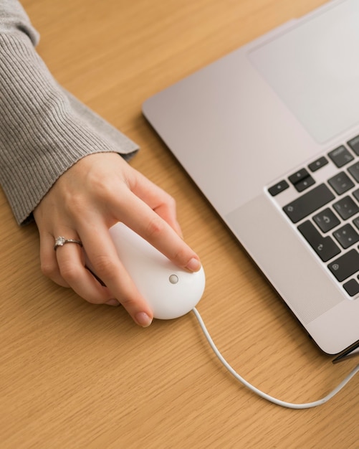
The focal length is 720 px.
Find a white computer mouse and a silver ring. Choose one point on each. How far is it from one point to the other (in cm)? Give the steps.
White computer mouse: pixel (158, 275), depth ~ 49.4 cm
Silver ring: pixel (64, 241), depth ~ 50.8 cm
Difference in the image plane ~ 7.0 cm
Depth difference = 50.8 - 49.4 = 1.4 cm
Distance = sqrt(difference in the image plane**2 + depth difference**2) = sqrt(7.0**2 + 1.4**2) = 7.1 cm
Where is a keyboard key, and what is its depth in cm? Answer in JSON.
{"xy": [308, 203], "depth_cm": 52.7}
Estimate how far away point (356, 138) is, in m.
0.56
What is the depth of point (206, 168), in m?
0.55
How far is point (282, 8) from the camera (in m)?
0.63
